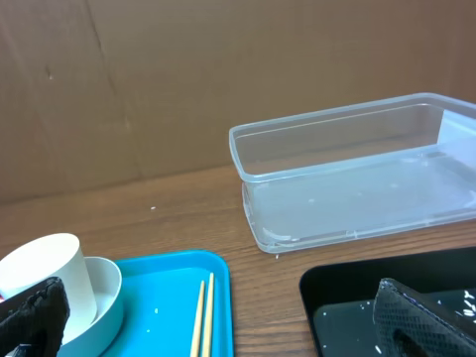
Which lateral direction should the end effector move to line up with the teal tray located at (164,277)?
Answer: Left
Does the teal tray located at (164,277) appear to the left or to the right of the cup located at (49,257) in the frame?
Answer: Right
